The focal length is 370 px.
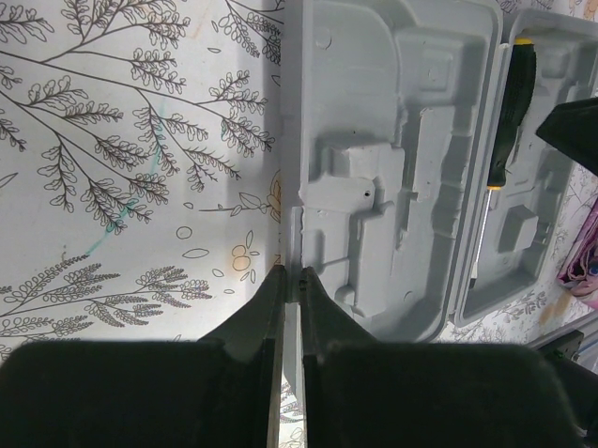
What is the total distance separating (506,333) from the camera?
0.369m

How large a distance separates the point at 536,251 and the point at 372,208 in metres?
0.205

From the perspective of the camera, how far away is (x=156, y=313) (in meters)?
0.156

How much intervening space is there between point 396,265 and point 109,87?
0.175 metres

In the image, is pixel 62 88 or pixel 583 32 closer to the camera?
pixel 62 88

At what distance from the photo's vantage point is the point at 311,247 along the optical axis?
6.97 inches

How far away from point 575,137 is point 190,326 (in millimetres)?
206

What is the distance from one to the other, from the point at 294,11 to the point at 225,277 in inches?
4.46

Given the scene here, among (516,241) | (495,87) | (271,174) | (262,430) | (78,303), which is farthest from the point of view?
(516,241)

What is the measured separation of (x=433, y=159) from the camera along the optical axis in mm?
207

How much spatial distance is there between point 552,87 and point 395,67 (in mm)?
152

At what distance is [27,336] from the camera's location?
0.131 metres

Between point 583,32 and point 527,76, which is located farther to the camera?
point 583,32

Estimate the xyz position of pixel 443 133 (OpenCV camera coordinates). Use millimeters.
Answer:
(81, -51, 205)

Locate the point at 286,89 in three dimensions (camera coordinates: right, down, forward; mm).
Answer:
(-5, -54, 146)

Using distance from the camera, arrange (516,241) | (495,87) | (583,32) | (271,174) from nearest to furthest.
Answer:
1. (271,174)
2. (495,87)
3. (583,32)
4. (516,241)

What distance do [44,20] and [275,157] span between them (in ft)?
0.298

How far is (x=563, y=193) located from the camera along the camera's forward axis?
28.4cm

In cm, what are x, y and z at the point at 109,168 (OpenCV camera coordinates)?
(-6.7, -2.0, 12.9)

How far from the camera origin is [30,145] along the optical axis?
0.115 metres

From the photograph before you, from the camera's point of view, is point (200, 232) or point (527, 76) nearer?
point (200, 232)

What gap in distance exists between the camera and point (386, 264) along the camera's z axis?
0.651 feet

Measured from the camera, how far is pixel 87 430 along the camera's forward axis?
29 millimetres
